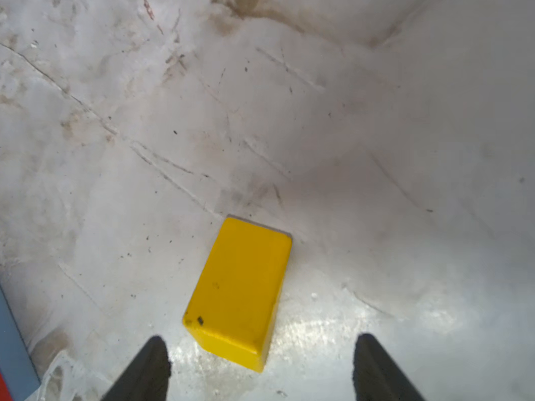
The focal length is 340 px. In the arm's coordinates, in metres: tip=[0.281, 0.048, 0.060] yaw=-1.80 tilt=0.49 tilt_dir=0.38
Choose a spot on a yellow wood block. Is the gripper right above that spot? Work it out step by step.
Yellow wood block: at (230, 314)
Spot straight below the gripper: (280, 305)
Gap right in the picture ≈ -0.017 m
Gap up in the picture ≈ -0.002 m
Picture right, in the arm's axes = (cos(yaw), sin(yaw)) = (cos(-1.80), sin(-1.80)) = (-0.227, -0.974)
Picture up, in the arm's axes = (-sin(yaw), cos(yaw)) = (0.974, -0.227)
Move = gap right · picture right + gap up · picture up = -0.017 · (-0.227, -0.974) + (-0.002) · (0.974, -0.227) = (0.002, 0.017) m
New position = tip + move = (0.281, 0.048) + (0.002, 0.017) = (0.283, 0.065) m
Length of the move = √(0.002² + 0.017²) = 0.017 m
Lined up (within 0.02 m)? 0.017 < 0.02, so yes
